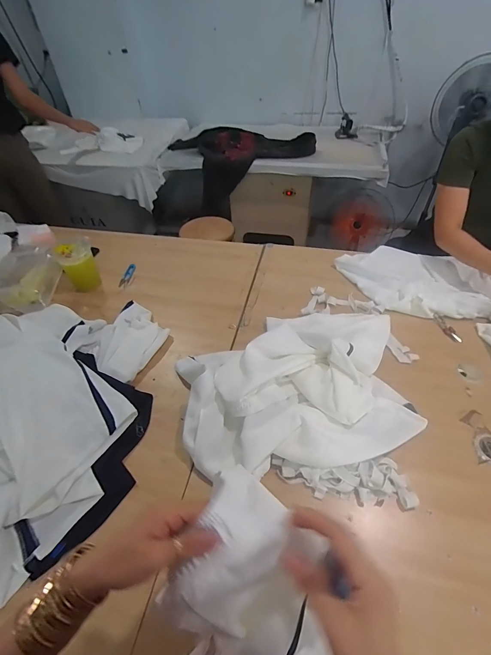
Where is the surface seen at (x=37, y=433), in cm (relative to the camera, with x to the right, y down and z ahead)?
(-39.9, 20.3, 60.7)

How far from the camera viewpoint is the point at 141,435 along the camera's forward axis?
696 mm

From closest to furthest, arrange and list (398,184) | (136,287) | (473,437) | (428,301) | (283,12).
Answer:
(473,437)
(428,301)
(136,287)
(283,12)
(398,184)

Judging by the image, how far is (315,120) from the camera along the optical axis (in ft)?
7.102

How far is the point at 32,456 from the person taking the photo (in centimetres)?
58.4

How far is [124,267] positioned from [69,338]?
15.55 inches

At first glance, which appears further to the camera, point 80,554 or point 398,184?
point 398,184

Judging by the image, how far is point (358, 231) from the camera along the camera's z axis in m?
2.076

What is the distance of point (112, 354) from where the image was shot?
31.93 inches

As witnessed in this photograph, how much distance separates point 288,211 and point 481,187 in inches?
46.97

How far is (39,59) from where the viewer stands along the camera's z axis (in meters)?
2.017

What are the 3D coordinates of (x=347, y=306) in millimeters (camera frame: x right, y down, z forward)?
(308, -64, 958)

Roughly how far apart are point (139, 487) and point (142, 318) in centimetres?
46.7

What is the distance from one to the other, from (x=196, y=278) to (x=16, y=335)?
1.797 feet

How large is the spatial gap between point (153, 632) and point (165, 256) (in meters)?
1.011

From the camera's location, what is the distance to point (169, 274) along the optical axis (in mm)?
1120

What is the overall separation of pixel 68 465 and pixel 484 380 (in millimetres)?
933

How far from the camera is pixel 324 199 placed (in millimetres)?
2366

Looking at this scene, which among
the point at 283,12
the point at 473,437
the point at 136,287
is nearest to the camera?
the point at 473,437

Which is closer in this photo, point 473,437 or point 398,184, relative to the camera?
point 473,437

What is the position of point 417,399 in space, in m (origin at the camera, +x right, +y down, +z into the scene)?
(0.398, 0.167, 0.732)

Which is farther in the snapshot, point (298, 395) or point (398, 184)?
point (398, 184)

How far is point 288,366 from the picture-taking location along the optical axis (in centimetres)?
71.6
